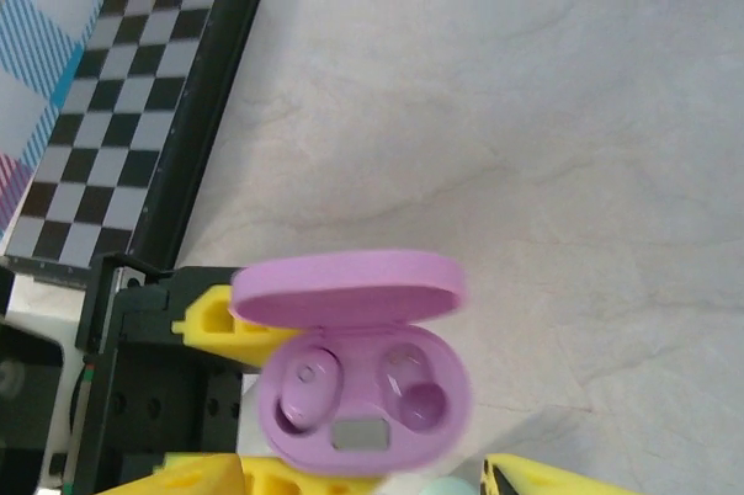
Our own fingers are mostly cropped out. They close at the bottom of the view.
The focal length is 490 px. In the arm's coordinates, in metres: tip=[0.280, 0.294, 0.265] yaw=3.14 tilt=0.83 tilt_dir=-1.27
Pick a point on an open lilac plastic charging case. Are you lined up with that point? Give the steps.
Open lilac plastic charging case: at (360, 394)
Going straight down, the gripper lands at: (402, 474)
Error right in the picture ≈ -0.010 m
Error up in the picture ≈ 0.020 m
Picture right, in the arm's axes = (cos(yaw), sin(yaw)) = (cos(3.14), sin(3.14)) = (-1.000, 0.002)
Picture up, in the arm's axes = (-sin(yaw), cos(yaw)) = (-0.002, -1.000)
Move = error right · picture right + error up · picture up = -0.010 · (-1.000, 0.002) + 0.020 · (-0.002, -1.000) = (0.010, -0.020) m
New position = tip + move = (0.280, 0.294) + (0.010, -0.020) = (0.290, 0.274) m
Length of the move = √(0.010² + (-0.020)²) = 0.022 m
Lined up (within 0.02 m)? 0.022 ≥ 0.02, so no
